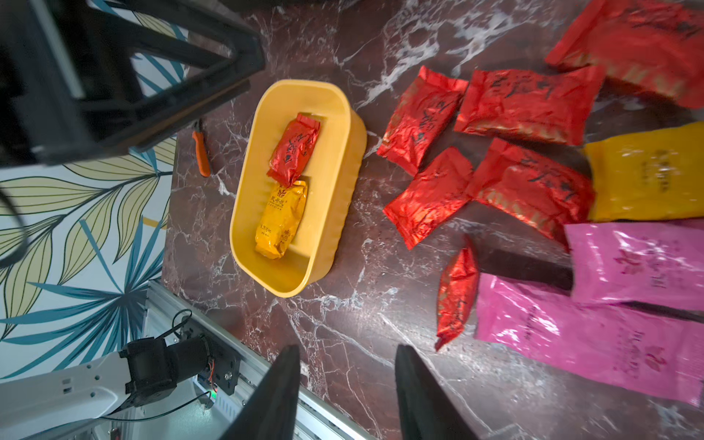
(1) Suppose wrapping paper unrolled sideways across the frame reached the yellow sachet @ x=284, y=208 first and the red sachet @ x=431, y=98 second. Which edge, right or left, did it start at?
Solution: left
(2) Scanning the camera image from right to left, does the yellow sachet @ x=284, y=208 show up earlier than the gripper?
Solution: no
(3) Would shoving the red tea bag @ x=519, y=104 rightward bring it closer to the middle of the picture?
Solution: no
